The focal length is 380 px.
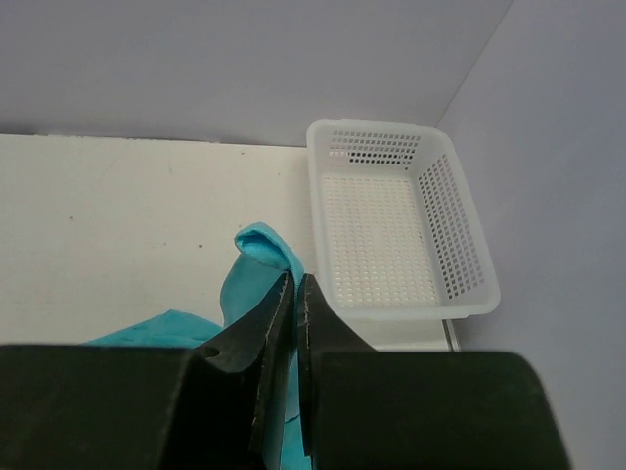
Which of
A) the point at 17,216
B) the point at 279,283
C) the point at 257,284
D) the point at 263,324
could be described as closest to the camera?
the point at 263,324

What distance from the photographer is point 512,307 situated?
1.776 feet

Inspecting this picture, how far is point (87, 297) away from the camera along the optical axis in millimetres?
555

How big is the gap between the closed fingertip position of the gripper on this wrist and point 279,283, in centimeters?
1.7

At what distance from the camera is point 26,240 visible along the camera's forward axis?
1.901ft

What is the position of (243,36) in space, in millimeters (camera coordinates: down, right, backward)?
(-295, -102, -549)

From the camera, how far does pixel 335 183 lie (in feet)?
2.373

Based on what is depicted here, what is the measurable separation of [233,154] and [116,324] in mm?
357

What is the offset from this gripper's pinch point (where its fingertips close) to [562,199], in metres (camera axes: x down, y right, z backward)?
(-0.067, 0.307, -0.307)

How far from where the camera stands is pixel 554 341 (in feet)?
1.537

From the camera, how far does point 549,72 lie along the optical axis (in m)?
0.473

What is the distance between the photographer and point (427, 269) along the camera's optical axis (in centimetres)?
66.8

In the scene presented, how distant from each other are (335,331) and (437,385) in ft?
0.195

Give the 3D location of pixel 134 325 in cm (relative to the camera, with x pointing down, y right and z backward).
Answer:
(12.1, -25.6, -54.5)

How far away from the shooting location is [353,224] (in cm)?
68.7

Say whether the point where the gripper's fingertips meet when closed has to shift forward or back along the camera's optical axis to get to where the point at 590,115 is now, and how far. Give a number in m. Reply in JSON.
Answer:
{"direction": "forward", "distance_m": 0.271}

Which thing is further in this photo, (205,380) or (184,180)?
(184,180)

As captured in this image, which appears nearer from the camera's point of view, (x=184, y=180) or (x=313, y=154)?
(x=313, y=154)

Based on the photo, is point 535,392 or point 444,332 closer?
point 535,392

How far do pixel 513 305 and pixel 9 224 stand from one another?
76.4cm

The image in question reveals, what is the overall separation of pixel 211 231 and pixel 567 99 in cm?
52.9

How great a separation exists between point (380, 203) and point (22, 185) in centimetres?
61.0

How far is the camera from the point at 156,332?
1.732 feet

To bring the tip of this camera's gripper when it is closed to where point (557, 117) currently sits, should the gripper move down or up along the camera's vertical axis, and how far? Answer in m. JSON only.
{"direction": "up", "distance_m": 0.167}

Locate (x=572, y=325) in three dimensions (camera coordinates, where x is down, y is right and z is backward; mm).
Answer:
(99, 304, -444)

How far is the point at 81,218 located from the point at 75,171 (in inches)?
3.79

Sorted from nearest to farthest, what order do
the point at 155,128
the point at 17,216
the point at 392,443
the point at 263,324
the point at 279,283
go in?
the point at 392,443, the point at 263,324, the point at 279,283, the point at 17,216, the point at 155,128
